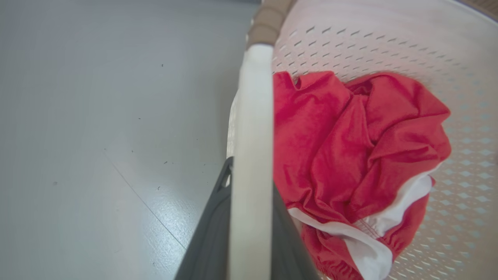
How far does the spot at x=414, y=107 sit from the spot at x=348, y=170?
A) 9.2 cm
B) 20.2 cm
A

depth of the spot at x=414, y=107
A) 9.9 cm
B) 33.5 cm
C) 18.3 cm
C

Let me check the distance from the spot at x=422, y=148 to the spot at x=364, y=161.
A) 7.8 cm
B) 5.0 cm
B

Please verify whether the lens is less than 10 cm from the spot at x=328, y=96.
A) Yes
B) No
B

